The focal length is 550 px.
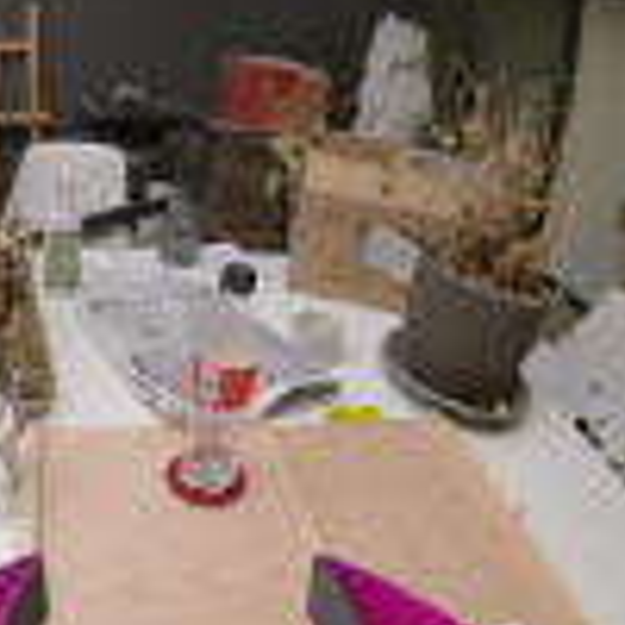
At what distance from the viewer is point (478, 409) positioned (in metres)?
0.807

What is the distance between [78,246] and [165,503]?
50.6cm

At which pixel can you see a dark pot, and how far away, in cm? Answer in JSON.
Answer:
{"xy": [465, 328], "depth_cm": 74.2}

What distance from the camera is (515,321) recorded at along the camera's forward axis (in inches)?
28.71

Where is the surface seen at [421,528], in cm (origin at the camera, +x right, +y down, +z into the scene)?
(13.2, 23.4, 57.3)

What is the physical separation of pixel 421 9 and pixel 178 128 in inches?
61.87

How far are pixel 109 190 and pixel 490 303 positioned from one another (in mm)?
1401

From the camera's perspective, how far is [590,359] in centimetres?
153.8

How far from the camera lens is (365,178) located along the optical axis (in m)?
1.020

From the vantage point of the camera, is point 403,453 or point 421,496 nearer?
point 421,496

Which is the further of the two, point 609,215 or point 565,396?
point 609,215

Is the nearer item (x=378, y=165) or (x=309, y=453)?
(x=309, y=453)

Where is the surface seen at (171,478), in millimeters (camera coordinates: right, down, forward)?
(-146, 176, 549)

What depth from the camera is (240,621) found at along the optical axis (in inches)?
16.28

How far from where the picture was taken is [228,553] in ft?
1.574

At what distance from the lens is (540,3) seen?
3223mm

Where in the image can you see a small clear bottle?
[215, 421]

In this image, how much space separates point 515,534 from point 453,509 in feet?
0.283

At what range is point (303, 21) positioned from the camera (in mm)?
2450

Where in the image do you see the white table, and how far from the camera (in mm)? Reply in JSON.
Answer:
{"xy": [609, 571], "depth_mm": 558}
